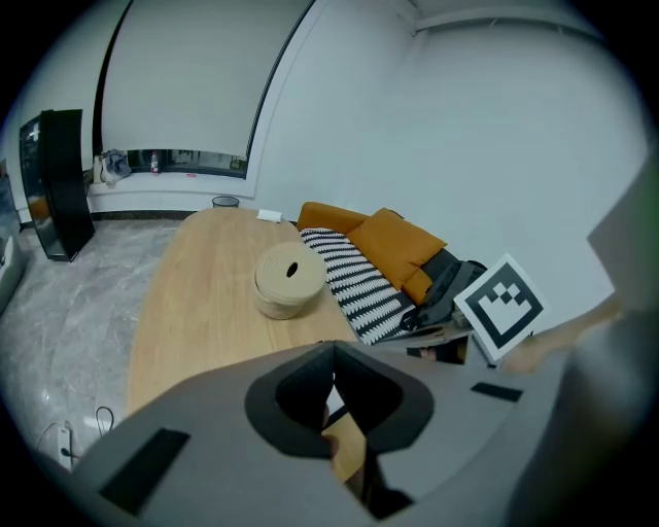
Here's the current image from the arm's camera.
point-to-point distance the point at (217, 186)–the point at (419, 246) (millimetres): 1621
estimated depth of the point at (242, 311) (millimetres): 326
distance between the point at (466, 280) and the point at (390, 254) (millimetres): 406
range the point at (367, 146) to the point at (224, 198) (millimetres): 1432
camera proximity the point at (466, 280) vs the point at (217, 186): point at (466, 280)
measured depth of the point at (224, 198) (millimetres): 1153
